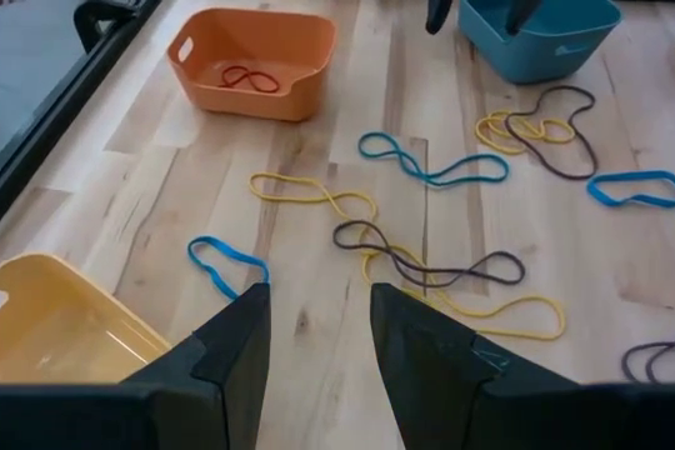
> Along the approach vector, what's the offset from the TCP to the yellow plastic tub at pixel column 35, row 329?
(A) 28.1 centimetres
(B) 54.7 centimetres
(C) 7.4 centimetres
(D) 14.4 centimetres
(D) 14.4 centimetres
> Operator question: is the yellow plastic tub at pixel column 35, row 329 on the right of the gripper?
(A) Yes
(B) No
(B) No
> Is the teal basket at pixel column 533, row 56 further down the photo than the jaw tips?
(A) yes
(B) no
(B) no
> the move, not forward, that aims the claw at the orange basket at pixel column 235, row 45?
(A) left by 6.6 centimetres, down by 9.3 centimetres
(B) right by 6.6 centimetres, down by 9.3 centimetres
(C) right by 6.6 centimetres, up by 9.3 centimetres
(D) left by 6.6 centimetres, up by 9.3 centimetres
(D) left by 6.6 centimetres, up by 9.3 centimetres
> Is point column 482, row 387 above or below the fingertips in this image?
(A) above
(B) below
(B) below
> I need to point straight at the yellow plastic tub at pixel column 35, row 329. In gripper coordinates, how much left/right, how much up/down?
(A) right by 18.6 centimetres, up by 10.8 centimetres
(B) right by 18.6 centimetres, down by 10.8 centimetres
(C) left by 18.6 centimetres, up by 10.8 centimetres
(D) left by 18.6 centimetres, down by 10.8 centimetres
(D) left by 18.6 centimetres, down by 10.8 centimetres
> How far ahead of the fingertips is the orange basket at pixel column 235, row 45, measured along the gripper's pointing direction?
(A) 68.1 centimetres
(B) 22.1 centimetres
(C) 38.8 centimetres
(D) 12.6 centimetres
(C) 38.8 centimetres
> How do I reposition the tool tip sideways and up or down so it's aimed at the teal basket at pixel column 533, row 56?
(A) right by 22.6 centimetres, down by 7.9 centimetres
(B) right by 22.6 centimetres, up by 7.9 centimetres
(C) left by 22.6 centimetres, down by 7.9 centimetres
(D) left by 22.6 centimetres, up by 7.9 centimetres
(B) right by 22.6 centimetres, up by 7.9 centimetres
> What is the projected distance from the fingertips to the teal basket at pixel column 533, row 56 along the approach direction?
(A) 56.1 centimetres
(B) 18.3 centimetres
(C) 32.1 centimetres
(C) 32.1 centimetres
